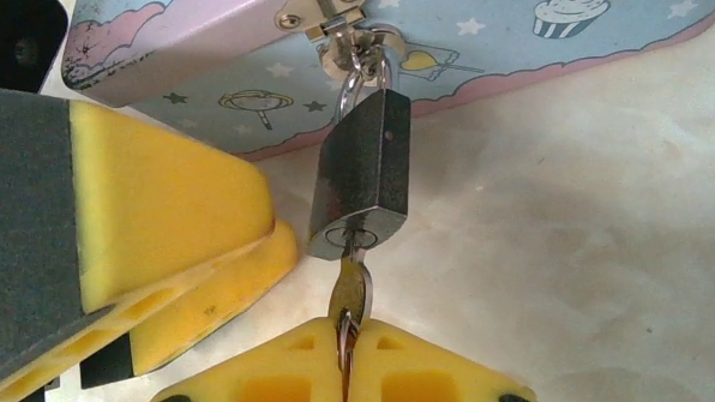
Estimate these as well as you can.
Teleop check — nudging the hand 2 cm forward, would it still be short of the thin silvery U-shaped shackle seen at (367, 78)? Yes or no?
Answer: Yes.
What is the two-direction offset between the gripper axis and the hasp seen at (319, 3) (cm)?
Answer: It's 0.4 cm left and 6.0 cm up in the gripper's frame.
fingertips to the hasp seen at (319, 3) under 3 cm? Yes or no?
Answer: No.
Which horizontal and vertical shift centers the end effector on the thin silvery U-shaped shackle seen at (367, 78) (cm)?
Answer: Jog 0.7 cm right and 4.2 cm up.
